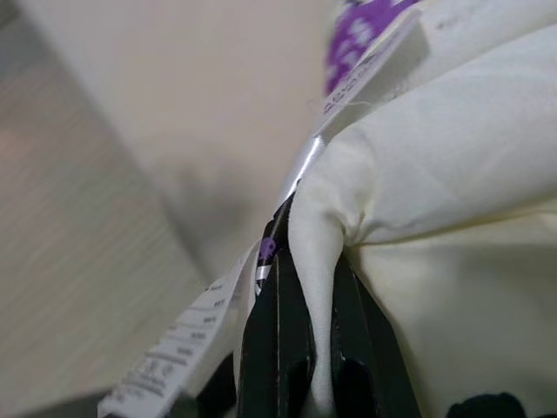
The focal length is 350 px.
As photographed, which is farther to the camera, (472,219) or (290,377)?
(472,219)

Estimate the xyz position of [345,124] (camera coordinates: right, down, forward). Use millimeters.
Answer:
(18, -22, 97)

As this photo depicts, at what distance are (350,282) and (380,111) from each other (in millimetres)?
46

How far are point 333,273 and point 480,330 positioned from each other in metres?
0.04

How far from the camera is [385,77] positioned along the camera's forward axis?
0.10 metres

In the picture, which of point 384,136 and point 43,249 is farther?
point 43,249

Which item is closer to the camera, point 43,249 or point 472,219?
point 472,219

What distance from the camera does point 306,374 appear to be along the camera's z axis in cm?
6.6

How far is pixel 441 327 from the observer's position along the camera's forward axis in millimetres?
85

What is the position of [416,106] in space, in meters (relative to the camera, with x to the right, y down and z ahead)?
(0.035, -0.025, 0.089)

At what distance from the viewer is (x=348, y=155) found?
0.09 meters

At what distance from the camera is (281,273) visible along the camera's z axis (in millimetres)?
82

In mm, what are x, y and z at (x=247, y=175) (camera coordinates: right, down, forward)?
(-26, -25, 301)

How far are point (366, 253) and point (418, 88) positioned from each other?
0.151 ft

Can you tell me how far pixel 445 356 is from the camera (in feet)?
0.27

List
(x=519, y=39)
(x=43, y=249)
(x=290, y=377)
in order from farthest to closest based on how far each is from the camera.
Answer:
(x=43, y=249)
(x=519, y=39)
(x=290, y=377)

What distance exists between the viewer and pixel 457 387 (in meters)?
0.08

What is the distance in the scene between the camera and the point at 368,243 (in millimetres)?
94

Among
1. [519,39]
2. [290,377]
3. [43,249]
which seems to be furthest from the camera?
[43,249]

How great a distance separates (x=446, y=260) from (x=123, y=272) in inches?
35.14

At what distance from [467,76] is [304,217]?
2.07 inches

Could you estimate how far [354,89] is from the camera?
99mm

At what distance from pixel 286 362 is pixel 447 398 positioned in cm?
4.2
